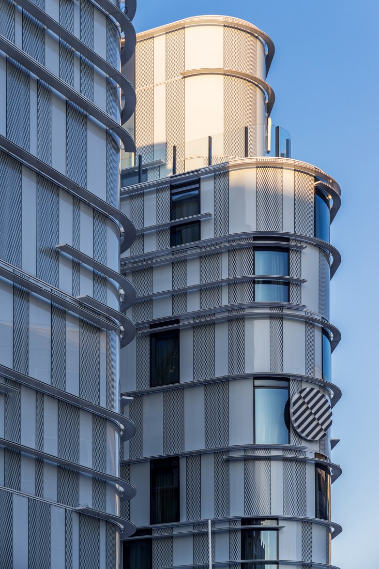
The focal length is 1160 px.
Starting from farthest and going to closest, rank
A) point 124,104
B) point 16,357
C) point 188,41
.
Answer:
point 188,41
point 124,104
point 16,357

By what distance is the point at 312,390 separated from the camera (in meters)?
50.5

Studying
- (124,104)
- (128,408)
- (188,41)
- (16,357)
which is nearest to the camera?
(16,357)

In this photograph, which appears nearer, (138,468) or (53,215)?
(53,215)

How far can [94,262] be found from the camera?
38.6 m

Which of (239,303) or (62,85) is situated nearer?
(62,85)

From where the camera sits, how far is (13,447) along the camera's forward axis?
33531 mm

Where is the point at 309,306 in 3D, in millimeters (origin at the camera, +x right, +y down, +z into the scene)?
(5323, 975, 51562)

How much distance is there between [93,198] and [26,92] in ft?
14.5

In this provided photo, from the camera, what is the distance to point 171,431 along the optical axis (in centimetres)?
5156

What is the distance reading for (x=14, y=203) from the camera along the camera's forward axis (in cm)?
3522

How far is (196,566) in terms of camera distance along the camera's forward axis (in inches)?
1932

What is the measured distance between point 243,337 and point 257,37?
21.4 metres

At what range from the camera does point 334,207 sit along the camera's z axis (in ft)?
183

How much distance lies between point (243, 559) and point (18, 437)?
16919 mm

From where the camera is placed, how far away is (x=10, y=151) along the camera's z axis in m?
35.4

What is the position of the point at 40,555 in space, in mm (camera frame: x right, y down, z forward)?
(-4352, 7898, 33844)

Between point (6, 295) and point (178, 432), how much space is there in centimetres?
1881

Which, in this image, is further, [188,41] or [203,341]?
[188,41]

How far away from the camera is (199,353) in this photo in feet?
170

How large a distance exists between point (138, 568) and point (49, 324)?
60.3 ft

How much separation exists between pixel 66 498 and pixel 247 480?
47.5ft

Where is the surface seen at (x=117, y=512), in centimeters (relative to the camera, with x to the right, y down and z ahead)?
(-240, 762, 3881)
